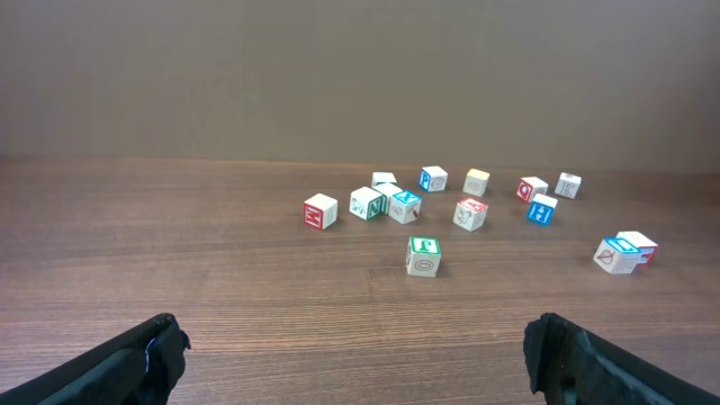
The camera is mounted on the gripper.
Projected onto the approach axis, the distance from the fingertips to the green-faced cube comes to 24.1 cm.
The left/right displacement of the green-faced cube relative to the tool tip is 6.6 cm right.
